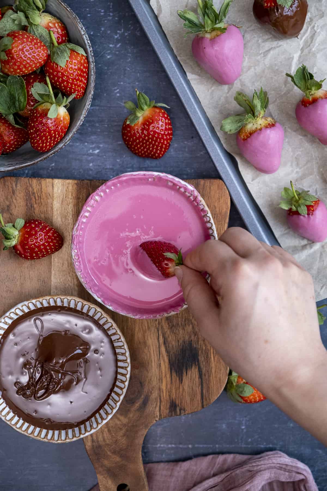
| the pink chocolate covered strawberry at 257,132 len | 6.8 centimeters |
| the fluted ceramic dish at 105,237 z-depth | 47.3 centimeters |
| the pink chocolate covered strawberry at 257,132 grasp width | 3.6 centimeters |
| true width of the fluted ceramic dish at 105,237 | 11.2 centimeters |
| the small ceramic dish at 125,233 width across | 11.2 centimeters |
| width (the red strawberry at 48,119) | 2.9 centimeters |
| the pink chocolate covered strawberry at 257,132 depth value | 47.5 centimeters |
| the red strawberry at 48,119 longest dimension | 5.5 centimeters |
